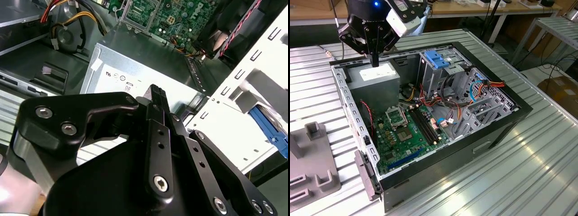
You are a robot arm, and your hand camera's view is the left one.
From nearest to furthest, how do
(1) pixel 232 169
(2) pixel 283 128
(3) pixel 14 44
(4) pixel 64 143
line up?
(4) pixel 64 143, (1) pixel 232 169, (3) pixel 14 44, (2) pixel 283 128

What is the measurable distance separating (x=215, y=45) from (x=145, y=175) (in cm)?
20.7

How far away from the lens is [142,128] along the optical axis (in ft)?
0.35

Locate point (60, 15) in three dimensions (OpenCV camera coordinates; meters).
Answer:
(-0.146, -0.162, 0.309)

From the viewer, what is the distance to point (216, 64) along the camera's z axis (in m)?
0.25

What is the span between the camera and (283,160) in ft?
5.36

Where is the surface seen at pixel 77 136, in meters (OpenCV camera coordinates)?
(-0.026, 0.012, 0.071)

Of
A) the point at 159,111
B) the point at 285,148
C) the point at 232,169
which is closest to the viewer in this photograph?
the point at 232,169

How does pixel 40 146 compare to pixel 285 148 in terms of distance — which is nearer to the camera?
pixel 40 146

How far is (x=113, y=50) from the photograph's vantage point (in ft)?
0.63

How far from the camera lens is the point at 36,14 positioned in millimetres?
266

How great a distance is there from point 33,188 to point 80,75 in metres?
0.29

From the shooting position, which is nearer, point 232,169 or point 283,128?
point 232,169

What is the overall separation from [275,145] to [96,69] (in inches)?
11.54

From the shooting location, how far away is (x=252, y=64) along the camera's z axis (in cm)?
17.4

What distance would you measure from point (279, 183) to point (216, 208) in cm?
215.2

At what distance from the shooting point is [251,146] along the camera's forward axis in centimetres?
47.1

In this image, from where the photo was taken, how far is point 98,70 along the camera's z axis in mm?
204

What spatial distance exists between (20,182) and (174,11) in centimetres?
47.3

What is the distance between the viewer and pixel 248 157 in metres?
0.50

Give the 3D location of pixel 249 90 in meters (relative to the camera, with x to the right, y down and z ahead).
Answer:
(0.224, -0.036, 0.374)

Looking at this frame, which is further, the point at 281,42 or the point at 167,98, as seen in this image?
the point at 281,42

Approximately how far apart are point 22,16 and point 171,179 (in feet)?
0.94
